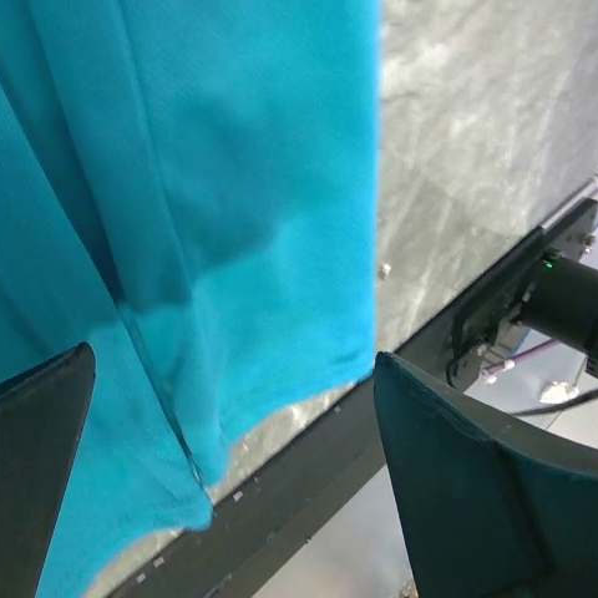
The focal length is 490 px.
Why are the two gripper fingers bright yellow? The gripper fingers are not bright yellow; they are dark in colour.
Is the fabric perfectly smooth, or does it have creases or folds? The fabric has creases or folds running along it.
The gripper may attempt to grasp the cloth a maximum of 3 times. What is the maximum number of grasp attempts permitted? A maximum of 3 grasp attempts is permitted.
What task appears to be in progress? The gripper appears to be handling or folding a piece of cloth on a work surface.
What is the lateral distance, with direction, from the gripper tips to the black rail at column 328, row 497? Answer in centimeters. 6 to the right
